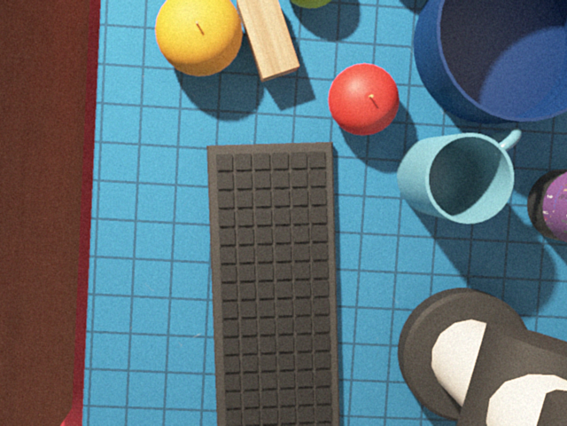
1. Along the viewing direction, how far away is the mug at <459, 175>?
The mug at <459, 175> has a depth from the camera of 0.766 m.
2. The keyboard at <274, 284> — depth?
Measured from the camera, the keyboard at <274, 284> is 0.750 m away.
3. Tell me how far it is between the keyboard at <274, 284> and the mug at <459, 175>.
The segment joining the keyboard at <274, 284> and the mug at <459, 175> has a length of 0.227 m.
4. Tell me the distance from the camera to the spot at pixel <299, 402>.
The spot at pixel <299, 402> sits 0.757 m from the camera.
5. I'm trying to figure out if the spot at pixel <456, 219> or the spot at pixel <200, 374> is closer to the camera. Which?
Comparing the spot at pixel <456, 219> and the spot at pixel <200, 374>, the smaller distance from the camera belongs to the spot at pixel <456, 219>.
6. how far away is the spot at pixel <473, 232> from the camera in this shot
The distance from the camera to the spot at pixel <473, 232> comes out to 0.775 m.
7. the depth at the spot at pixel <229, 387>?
Along the camera's viewing axis, the spot at pixel <229, 387> is 0.751 m out.
